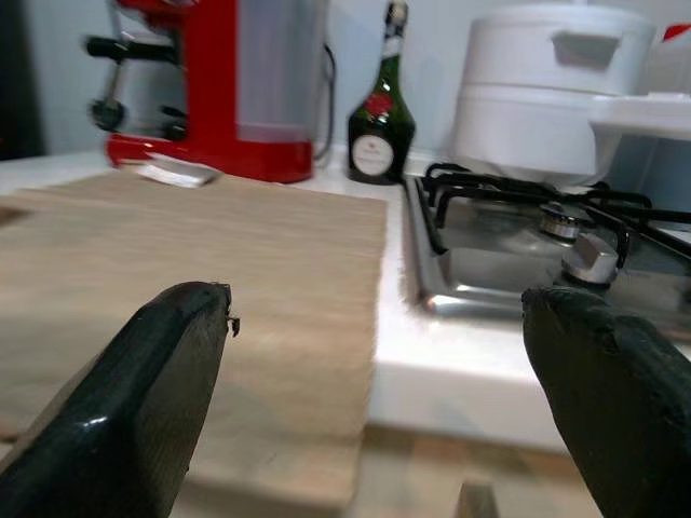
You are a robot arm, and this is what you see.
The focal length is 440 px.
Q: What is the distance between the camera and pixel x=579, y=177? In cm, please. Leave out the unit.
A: 47.2
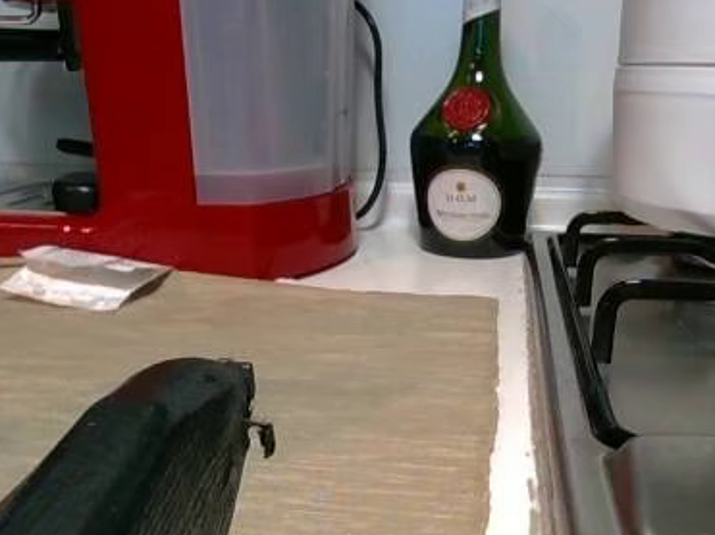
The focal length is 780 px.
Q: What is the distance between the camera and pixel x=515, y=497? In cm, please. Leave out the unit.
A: 24.7
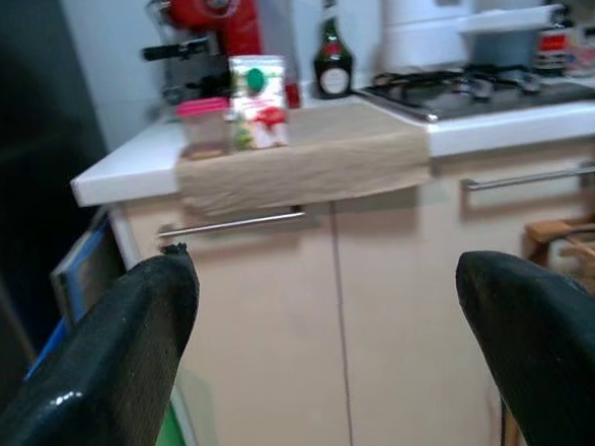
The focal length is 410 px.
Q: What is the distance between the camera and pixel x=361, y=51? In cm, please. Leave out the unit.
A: 104.1
